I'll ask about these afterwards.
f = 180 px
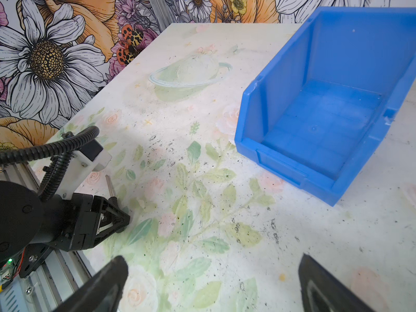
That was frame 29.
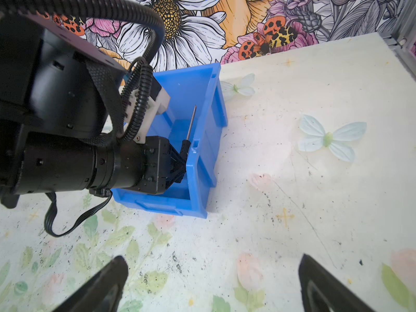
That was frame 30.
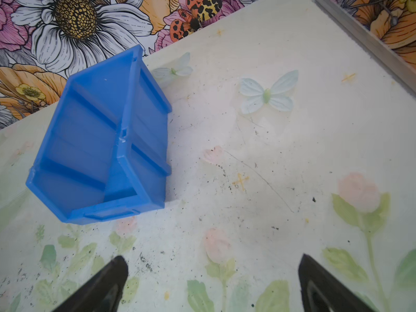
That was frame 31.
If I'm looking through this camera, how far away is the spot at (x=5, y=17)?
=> approx. 41.4 centimeters
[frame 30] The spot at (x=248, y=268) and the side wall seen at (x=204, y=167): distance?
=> approx. 14.6 centimeters
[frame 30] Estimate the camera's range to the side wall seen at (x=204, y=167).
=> approx. 26.1 centimeters
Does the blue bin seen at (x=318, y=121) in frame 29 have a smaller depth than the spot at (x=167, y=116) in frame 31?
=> yes
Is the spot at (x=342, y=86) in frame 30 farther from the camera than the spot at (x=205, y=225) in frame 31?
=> yes
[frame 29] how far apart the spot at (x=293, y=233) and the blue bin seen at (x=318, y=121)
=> approx. 18.7 centimeters
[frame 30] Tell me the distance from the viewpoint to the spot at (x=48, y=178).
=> approx. 13.5 centimeters
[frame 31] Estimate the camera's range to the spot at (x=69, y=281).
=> approx. 27.6 centimeters
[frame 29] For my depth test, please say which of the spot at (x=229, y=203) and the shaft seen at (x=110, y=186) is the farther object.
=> the shaft seen at (x=110, y=186)
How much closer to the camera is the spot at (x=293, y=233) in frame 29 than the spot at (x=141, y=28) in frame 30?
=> 26.5 centimeters
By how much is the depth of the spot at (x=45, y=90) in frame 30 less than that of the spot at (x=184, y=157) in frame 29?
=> 24.6 centimeters
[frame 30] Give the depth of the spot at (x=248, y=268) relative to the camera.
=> approx. 23.4 centimeters
